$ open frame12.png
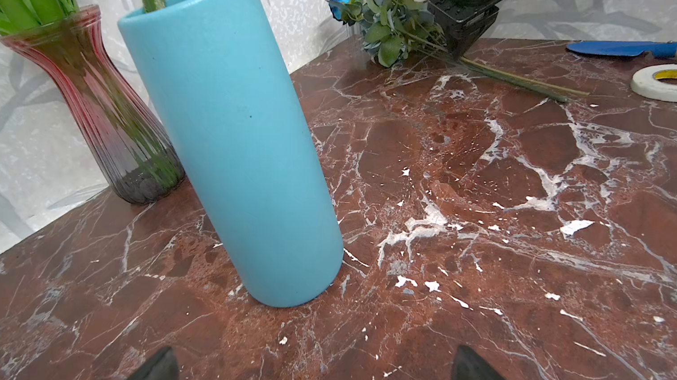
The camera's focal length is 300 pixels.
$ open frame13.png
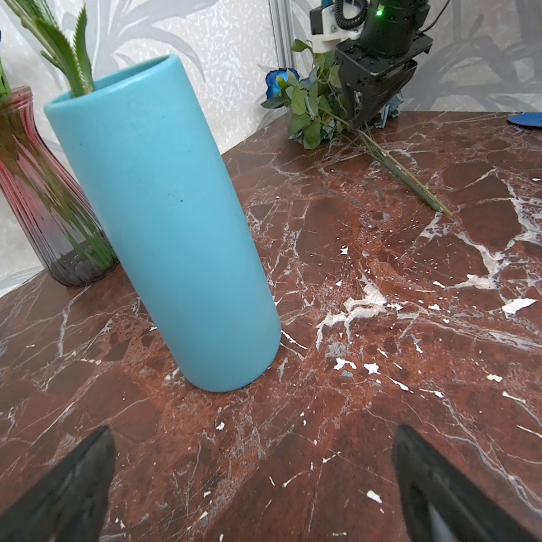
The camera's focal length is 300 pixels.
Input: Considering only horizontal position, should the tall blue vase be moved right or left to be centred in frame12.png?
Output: right
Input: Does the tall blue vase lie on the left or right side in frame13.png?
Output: left
